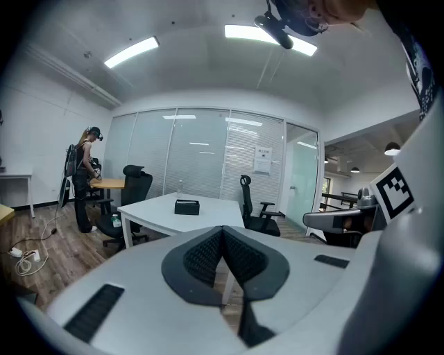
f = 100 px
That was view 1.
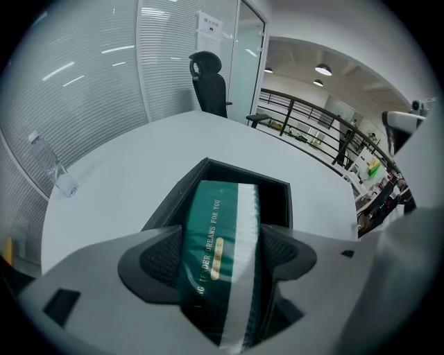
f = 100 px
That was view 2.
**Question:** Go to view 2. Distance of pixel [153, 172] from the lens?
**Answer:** The camera is 0.24 meters from pixel [153, 172].

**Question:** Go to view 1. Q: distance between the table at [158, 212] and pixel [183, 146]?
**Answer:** Approximately 1.41 meters.

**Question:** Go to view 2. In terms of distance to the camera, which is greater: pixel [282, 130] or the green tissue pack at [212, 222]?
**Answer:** I think pixel [282, 130].

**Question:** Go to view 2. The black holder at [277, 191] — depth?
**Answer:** Depth: 0.13 meters.

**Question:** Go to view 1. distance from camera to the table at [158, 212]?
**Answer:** The depth is 0.74 meters.

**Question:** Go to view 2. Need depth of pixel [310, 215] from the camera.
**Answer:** 0.18 meters from the camera.

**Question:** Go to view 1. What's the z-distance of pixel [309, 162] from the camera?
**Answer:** Around 1.76 meters.

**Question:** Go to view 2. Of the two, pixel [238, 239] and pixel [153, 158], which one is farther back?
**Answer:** Pixel [153, 158] is the more distant one.

